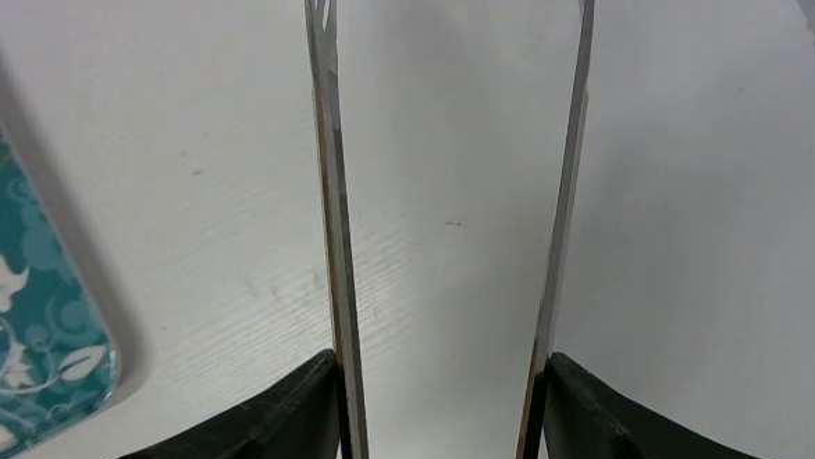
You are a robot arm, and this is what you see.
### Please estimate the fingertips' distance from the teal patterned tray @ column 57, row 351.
0.207 m

